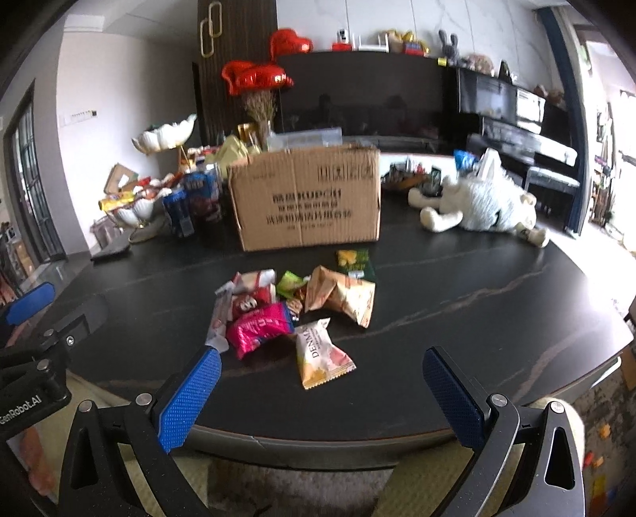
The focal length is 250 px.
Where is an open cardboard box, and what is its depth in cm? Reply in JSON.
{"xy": [305, 199], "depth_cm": 35.7}
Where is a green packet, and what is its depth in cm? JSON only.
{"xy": [353, 261], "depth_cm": 35.0}
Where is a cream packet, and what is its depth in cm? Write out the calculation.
Pixel: (320, 356)
Edge pixels: (307, 323), (331, 380)
Span in pixels = √((331 - 307)² + (380 - 323)²) = 62 px
Physical span ≈ 5.9 cm
Distance = focal length · physical span / span in pixels = 250 · 5.9 / 62 = 23.8 cm
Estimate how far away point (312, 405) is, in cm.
19.4
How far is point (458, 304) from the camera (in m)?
0.28
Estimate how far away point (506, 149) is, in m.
1.22
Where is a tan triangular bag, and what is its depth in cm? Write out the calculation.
Pixel: (342, 296)
Edge pixels: (305, 286), (373, 305)
Span in pixels = √((373 - 305)² + (305 - 286)²) = 71 px
Physical span ≈ 8.2 cm
Distance = focal length · physical span / span in pixels = 250 · 8.2 / 71 = 28.9 cm
